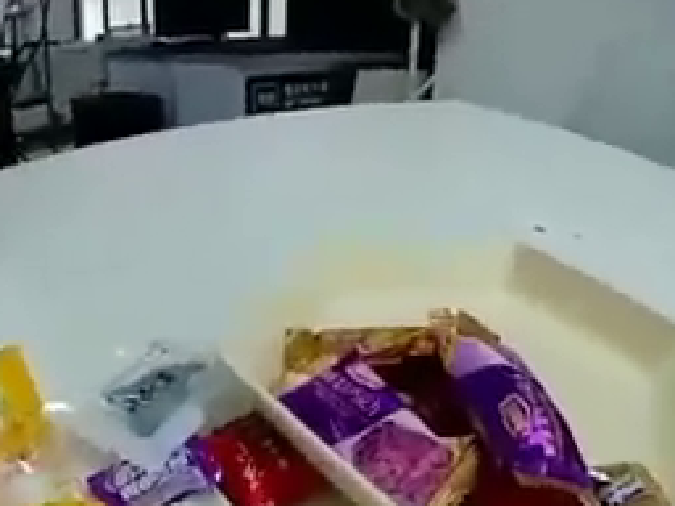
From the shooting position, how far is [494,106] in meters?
2.457

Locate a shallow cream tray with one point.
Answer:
(631, 391)

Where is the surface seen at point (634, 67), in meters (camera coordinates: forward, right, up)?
(2.044, 1.262, 0.840)

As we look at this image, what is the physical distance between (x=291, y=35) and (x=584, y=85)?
2.083 meters

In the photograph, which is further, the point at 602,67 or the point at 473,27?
the point at 473,27

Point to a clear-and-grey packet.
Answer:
(156, 391)

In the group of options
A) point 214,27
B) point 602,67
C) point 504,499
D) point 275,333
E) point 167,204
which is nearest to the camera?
point 504,499

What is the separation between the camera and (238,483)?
0.168 meters

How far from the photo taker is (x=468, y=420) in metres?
0.177

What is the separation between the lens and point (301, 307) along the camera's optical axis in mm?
248

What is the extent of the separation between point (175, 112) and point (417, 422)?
2.424 metres

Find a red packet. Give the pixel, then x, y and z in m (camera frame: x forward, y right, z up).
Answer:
[254,473], at (0.171, -0.027, -0.072)

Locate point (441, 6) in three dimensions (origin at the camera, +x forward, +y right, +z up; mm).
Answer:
(2362, 496, 1147)

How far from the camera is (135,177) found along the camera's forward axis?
1.630ft

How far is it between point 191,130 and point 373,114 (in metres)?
0.294

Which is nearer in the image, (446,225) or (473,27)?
(446,225)

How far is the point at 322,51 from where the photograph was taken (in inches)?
93.81

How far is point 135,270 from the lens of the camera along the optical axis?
0.321 m

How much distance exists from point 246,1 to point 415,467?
117.83 inches

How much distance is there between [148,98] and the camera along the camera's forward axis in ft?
7.787
